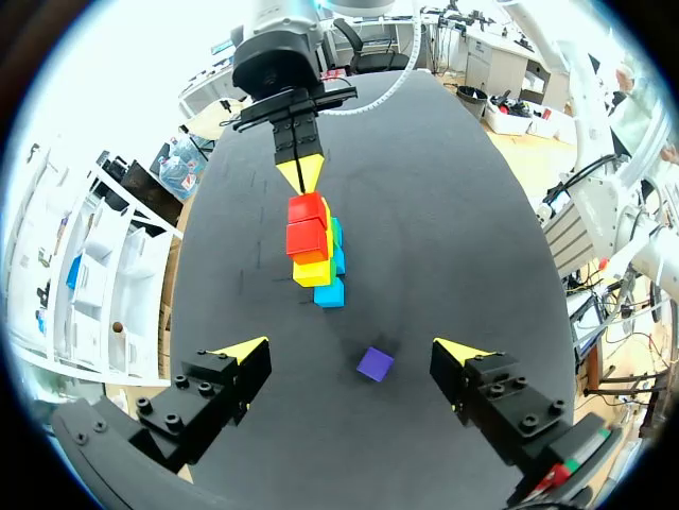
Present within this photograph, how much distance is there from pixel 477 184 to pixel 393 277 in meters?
0.220

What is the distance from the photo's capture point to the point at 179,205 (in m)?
1.593

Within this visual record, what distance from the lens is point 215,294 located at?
0.321m

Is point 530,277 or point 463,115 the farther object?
point 463,115

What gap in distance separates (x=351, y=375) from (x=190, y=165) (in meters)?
2.242

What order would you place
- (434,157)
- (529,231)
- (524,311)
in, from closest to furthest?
(524,311) → (529,231) → (434,157)

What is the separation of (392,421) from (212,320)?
0.995ft

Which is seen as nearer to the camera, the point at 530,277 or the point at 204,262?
the point at 530,277

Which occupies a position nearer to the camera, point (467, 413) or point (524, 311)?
point (467, 413)

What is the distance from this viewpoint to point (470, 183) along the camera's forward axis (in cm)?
31.7

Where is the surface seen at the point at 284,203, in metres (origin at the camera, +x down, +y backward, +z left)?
(-0.096, -0.363, 0.111)

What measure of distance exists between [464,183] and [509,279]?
0.171 m

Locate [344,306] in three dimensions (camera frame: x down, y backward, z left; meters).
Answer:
(0.059, -0.280, 0.007)

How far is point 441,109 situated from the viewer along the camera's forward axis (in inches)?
15.96

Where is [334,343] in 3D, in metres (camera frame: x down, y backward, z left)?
(0.104, -0.264, 0.019)

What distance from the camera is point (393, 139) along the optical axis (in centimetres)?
38.2

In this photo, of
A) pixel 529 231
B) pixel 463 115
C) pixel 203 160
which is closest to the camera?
pixel 529 231

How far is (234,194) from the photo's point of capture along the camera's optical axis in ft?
1.316

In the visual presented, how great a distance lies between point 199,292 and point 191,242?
0.403 ft

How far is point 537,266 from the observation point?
0.807ft

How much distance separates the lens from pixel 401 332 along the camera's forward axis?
10.06 inches

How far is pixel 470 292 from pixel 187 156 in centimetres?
226.4

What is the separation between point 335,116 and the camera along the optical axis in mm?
447
